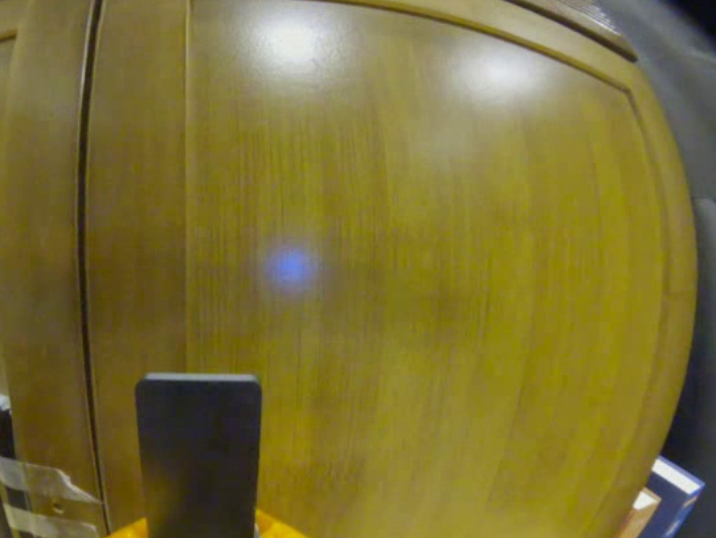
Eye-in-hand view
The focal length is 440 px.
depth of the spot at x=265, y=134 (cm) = 12.7
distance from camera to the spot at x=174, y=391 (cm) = 8.7
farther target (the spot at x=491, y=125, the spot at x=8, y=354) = spot at x=491, y=125
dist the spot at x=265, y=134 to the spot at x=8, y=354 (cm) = 12.3
